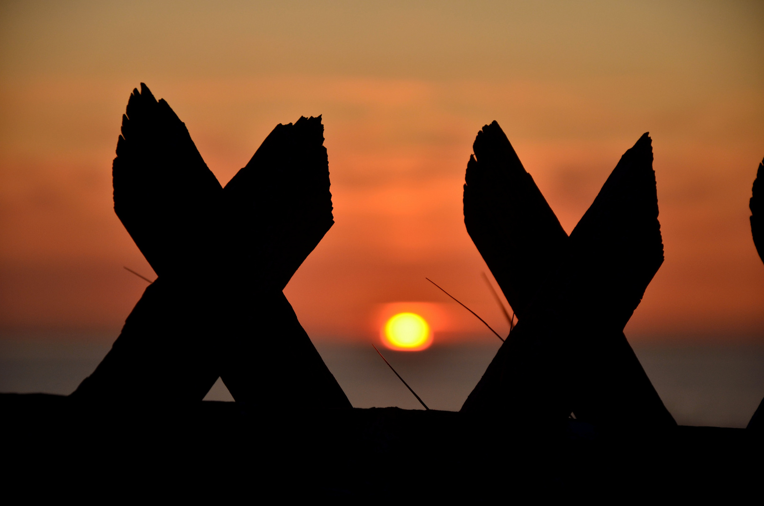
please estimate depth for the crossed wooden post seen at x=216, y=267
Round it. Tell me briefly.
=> Its depth is about 88cm.
